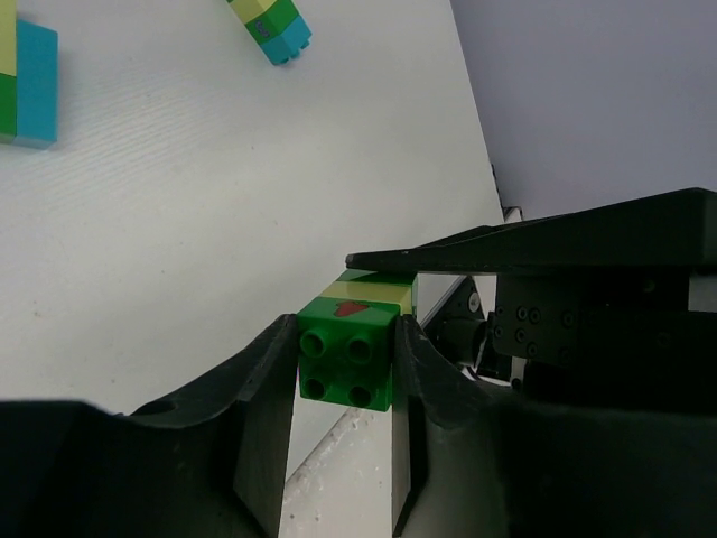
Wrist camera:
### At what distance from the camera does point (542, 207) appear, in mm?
729 millimetres, roughly.

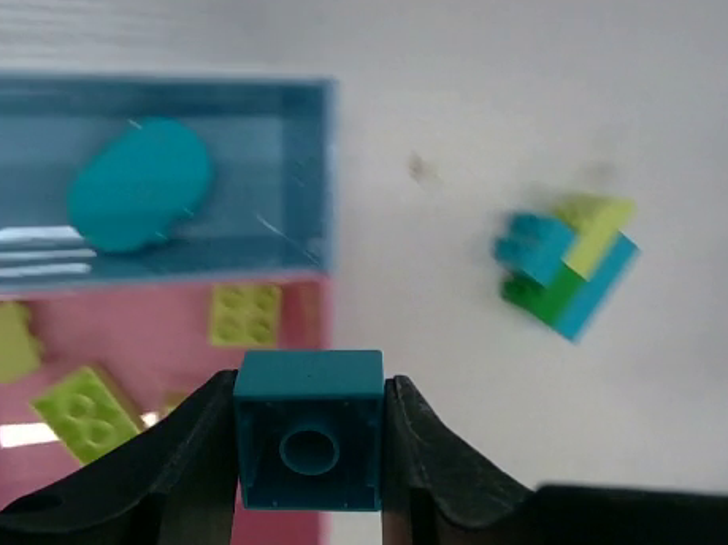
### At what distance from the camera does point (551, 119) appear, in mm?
348 millimetres, roughly.

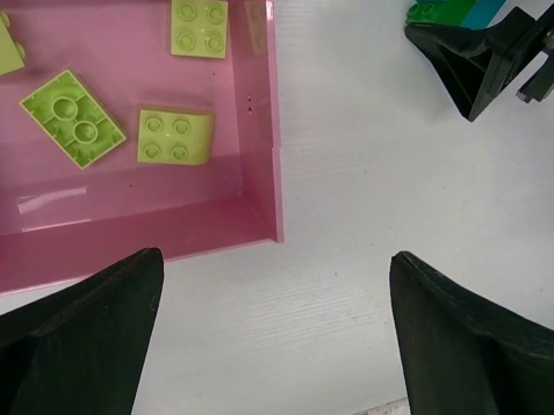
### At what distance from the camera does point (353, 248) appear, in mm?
376 millimetres, roughly.

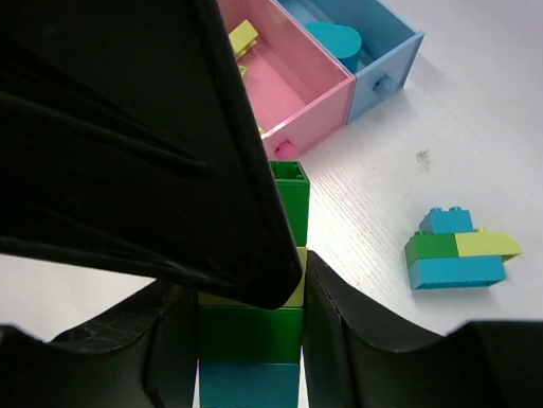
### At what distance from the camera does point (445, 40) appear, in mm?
441 millimetres, roughly.

